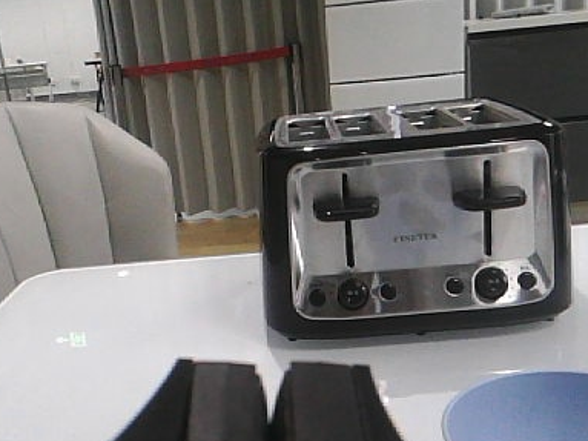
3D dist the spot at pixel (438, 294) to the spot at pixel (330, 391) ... 54.5cm
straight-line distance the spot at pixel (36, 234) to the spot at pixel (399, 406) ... 123.1cm
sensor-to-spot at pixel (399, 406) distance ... 54.2cm
